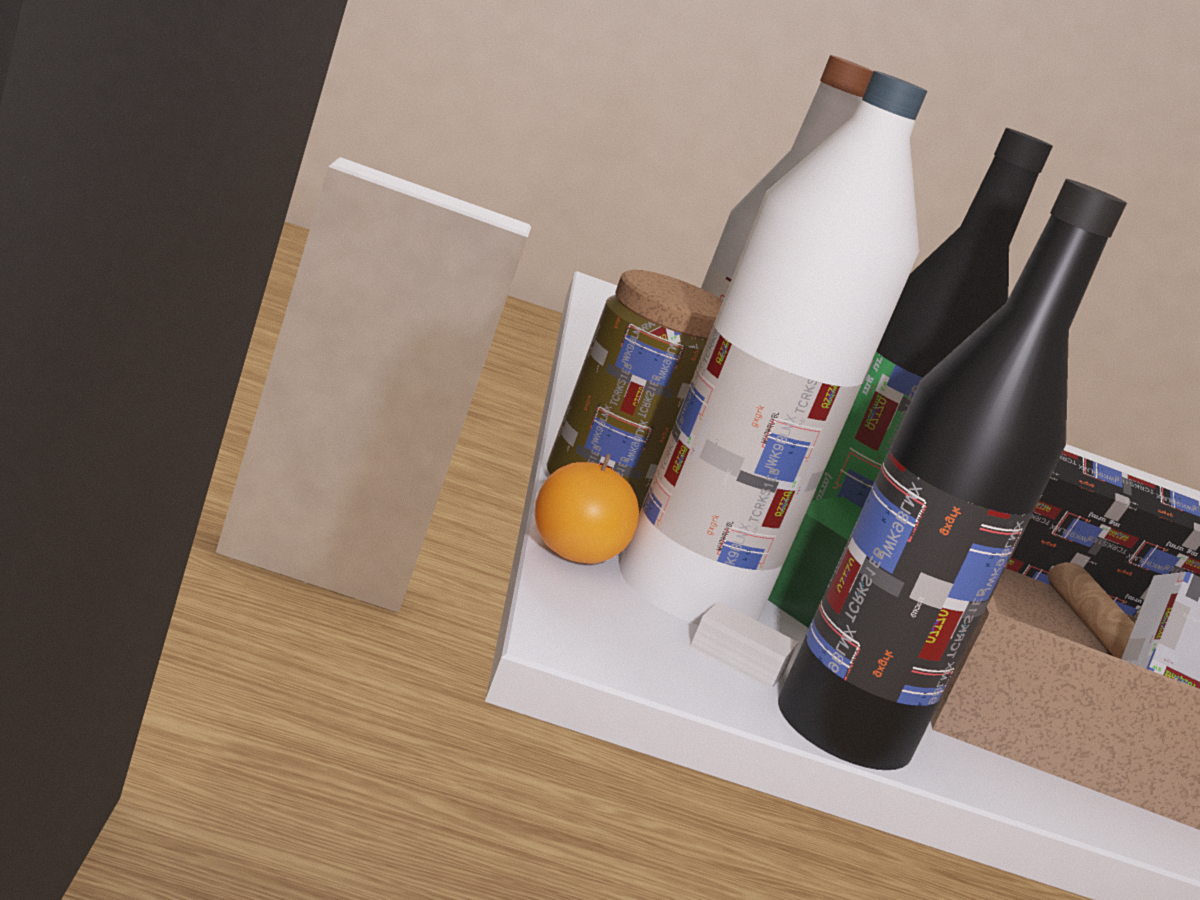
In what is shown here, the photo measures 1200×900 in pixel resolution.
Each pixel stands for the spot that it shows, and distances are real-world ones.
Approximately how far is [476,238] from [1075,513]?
49.03 inches

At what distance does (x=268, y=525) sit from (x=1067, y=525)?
1491 mm

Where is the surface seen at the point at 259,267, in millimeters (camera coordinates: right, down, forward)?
(-324, -174, 1463)

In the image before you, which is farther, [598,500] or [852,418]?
[852,418]

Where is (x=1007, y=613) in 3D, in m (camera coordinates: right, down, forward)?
(0.277, 0.111, 1.043)

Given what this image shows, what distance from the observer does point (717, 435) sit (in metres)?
0.83

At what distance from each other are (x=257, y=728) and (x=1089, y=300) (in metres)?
3.06

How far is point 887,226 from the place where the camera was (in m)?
0.79

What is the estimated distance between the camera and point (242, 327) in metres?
1.48

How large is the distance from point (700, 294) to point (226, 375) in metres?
0.67

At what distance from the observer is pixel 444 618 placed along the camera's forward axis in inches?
94.97

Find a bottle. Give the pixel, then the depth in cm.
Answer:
(948,508), 72.9 cm

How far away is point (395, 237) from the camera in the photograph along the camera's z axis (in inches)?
85.38

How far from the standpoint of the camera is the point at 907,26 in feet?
13.19

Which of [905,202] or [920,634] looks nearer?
[920,634]

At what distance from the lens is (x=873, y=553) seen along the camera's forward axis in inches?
29.66

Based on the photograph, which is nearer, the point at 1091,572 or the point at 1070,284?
the point at 1070,284

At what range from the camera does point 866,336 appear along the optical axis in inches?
32.07
